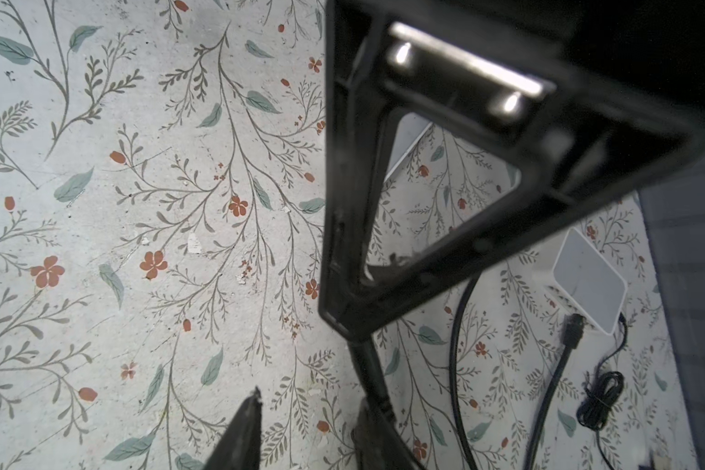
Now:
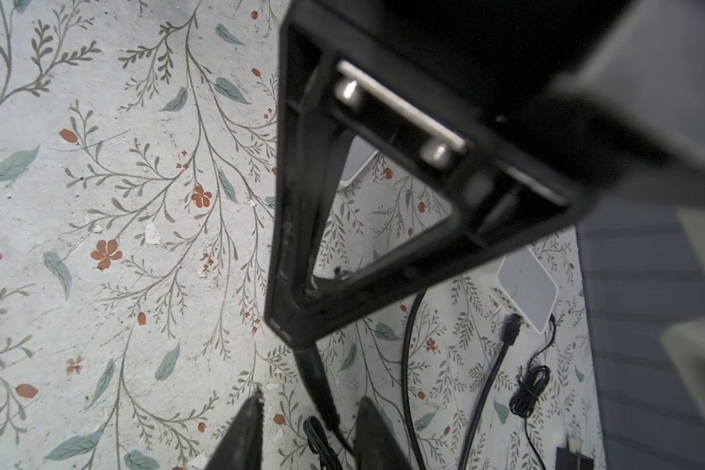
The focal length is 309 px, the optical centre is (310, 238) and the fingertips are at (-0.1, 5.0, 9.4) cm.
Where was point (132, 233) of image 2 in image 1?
[176, 243]
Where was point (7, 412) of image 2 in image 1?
[72, 413]
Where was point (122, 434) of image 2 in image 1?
[173, 437]
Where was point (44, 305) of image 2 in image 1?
[101, 314]
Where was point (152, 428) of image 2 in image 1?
[200, 432]
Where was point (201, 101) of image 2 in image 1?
[234, 115]
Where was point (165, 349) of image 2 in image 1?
[209, 355]
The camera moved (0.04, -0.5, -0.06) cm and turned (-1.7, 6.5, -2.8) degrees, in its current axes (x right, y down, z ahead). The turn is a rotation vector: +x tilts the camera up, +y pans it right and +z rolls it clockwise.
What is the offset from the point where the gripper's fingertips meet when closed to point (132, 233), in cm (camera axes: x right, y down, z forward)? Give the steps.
Same point in image 1: (176, 243)
Lens distortion: small
Corrected for the turn = (176, 243) rotated by (1.7, -6.5, 2.8) degrees = (132, 226)
Parallax in y = 226 - 233 = -7 px, too small to triangulate
Depth ≈ 21.9 cm
Right of the camera = (x - centre x) × depth / focal length = (132 - 310) × 21.9 / 309 = -12.6 cm
Down from the camera = (y - centre y) × depth / focal length = (233 - 238) × 21.9 / 309 = -0.4 cm
From the fingertips = (right, down, depth) - fingertips = (-12.6, -0.4, 21.9) - (-0.1, 5.0, 9.4) = (-12.5, -5.4, 12.5) cm
Would the fingertips close on that exact spot? no
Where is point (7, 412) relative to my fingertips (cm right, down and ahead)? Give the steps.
Same point in image 1: (72, 413)
Lens distortion: small
Corrected for the turn = (72, 413) rotated by (1.7, -6.5, 2.8) degrees = (6, 405)
Parallax in y = 405 - 412 = -7 px, too small to triangulate
Depth ≈ 18.3 cm
Right of the camera ≈ -18.0 cm
Down from the camera ≈ 9.7 cm
From the fingertips = (right, down, depth) - fingertips = (-18.0, 9.7, 18.3) - (-0.1, 5.0, 9.4) = (-17.9, 4.7, 8.9) cm
Would the fingertips close on that exact spot? no
